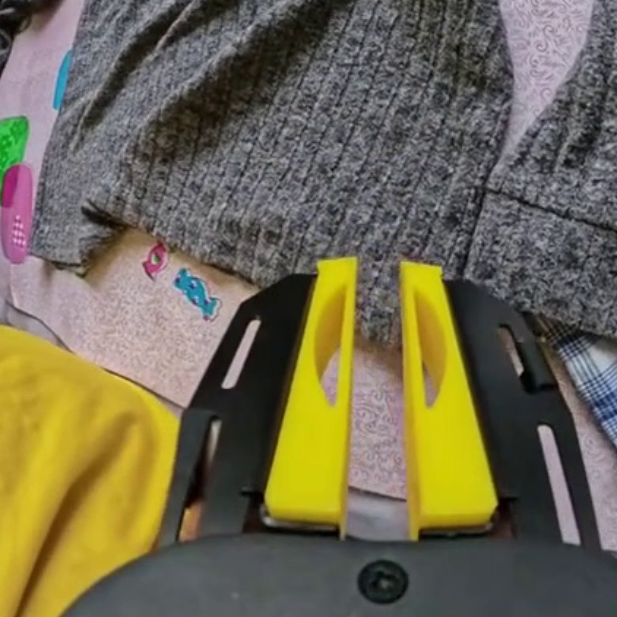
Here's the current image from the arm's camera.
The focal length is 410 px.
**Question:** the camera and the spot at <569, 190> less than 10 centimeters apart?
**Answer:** no

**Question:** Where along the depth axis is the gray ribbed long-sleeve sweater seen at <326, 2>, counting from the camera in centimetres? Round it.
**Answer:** 22

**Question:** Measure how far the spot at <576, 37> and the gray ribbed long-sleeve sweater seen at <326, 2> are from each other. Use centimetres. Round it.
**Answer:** 16

